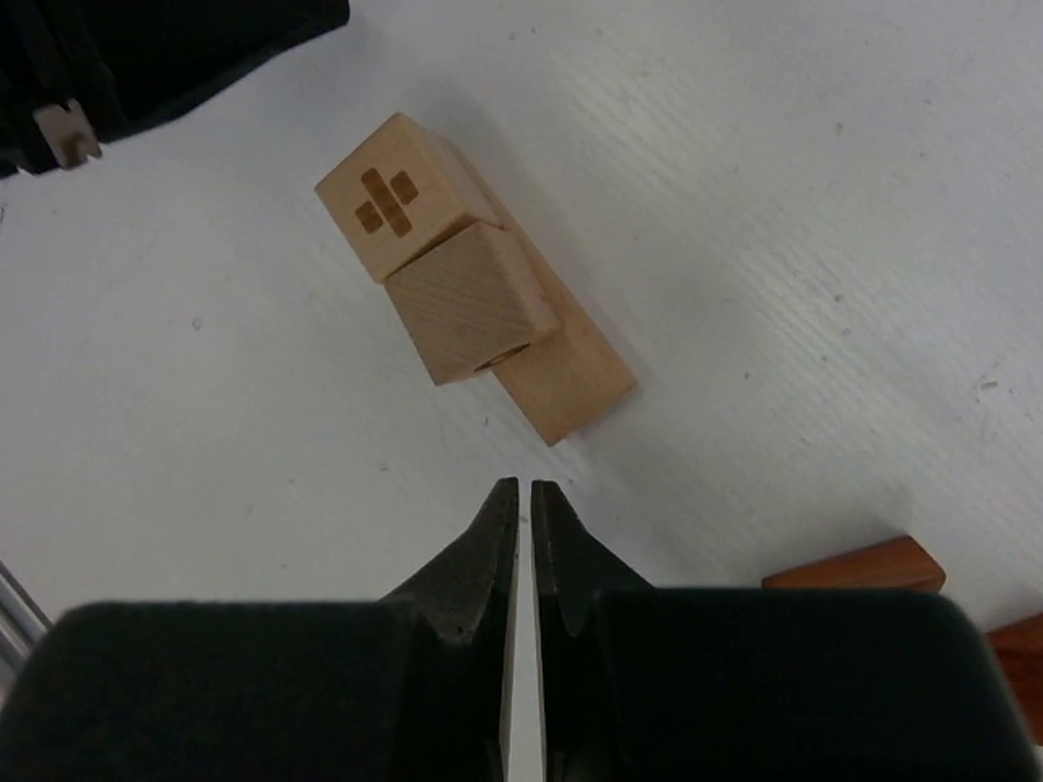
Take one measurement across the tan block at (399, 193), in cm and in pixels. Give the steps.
Real size ≈ 3.1 cm
Opposite edges: (365, 142), (434, 246)
Apparent size = √((434 − 365)² + (246 − 142)²) = 125 px
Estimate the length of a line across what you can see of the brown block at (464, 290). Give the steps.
Real size ≈ 3.1 cm
Opposite edges: (441, 244), (501, 360)
Apparent size = √((501 − 441)² + (360 − 244)²) = 131 px
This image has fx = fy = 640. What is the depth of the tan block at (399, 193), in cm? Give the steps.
Distance from the camera = focal length × real size / apparent size = 640 × 3.1 / 125 = 15.9 cm
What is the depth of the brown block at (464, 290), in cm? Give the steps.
Distance from the camera = focal length × real size / apparent size = 640 × 3.1 / 131 = 15.1 cm
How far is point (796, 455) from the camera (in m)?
0.178
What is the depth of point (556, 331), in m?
0.169
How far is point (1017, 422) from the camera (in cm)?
16.2
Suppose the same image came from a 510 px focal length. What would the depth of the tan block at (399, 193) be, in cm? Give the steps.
Distance from the camera = focal length × real size / apparent size = 510 × 3.1 / 125 = 12.6 cm
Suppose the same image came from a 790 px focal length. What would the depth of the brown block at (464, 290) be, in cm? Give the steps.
Distance from the camera = focal length × real size / apparent size = 790 × 3.1 / 131 = 18.7 cm
